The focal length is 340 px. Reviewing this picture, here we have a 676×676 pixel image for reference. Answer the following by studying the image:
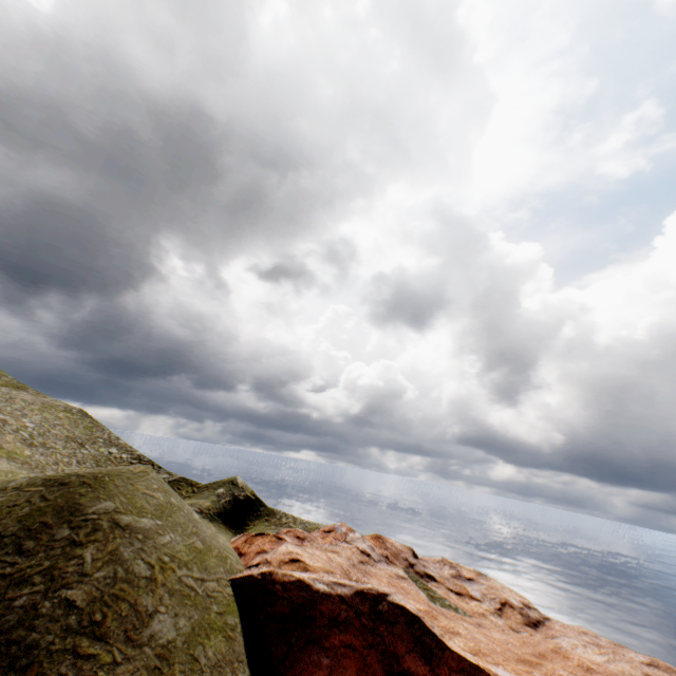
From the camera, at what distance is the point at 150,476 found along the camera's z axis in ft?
74.9

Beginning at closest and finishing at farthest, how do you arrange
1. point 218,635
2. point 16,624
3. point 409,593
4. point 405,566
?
point 16,624
point 218,635
point 409,593
point 405,566

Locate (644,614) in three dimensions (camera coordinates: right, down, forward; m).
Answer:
(70.19, 63.18, 77.31)

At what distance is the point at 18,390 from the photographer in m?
54.2

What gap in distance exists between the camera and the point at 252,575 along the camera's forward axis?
2045 centimetres

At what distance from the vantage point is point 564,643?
3266 centimetres

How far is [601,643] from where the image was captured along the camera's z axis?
3559 centimetres

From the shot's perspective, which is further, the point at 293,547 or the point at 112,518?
the point at 293,547

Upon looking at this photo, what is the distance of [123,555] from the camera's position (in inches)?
650

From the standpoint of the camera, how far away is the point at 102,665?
42.3 ft

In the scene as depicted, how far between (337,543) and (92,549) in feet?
65.3

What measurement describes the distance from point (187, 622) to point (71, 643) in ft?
15.3

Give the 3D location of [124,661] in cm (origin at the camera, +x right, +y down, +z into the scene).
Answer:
(-845, 1279, 1335)

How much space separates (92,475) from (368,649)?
18847mm

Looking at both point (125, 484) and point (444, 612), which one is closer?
point (125, 484)

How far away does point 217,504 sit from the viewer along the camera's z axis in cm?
3803

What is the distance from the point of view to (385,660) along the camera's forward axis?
1850 centimetres

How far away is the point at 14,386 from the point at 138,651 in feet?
205

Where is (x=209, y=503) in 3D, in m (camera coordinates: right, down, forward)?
(-14.32, 18.45, 37.72)

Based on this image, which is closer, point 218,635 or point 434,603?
point 218,635

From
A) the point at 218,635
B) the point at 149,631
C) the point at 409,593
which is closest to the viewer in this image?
the point at 149,631

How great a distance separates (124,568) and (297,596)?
952cm

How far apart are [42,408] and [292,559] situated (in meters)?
45.1
